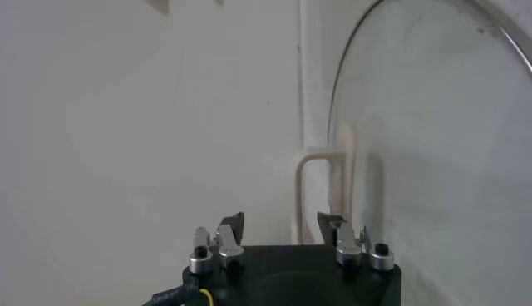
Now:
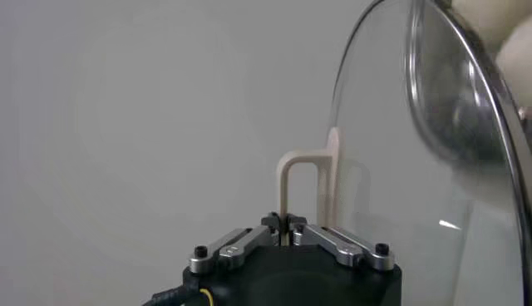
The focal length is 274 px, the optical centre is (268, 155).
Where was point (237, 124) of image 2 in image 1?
[67, 55]
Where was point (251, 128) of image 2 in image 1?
[82, 57]
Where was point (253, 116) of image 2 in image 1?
[82, 45]
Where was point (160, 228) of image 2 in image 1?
[9, 178]
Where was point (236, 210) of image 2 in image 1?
[85, 146]
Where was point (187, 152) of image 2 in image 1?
[20, 91]
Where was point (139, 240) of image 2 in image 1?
out of view
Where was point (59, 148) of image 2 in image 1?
out of view
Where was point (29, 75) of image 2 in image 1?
out of view
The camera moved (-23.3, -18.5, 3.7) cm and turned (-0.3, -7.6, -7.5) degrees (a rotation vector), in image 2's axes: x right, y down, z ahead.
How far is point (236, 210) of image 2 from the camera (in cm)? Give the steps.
Match in image 1: (85, 146)
Lens distortion: small
Without the rotation = (85, 146) rotated by (0.3, 7.6, 7.5) degrees = (136, 125)
Shift in x = 136 - 236 = -100 px
Pixels from centre = 136 - 268 = -132 px
Depth = (focal length · move right - pixels from centre · move ahead) / shift = (274 · (-23.3) - (-132) · 3.7) / (-100) = (-6384.2 - (-488.4)) / (-100) = -5895.8 / (-100) = 59.0 cm
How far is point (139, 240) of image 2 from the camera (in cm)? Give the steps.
Match in image 1: out of view, so can't triangulate
Depth ≈ 62.0 cm
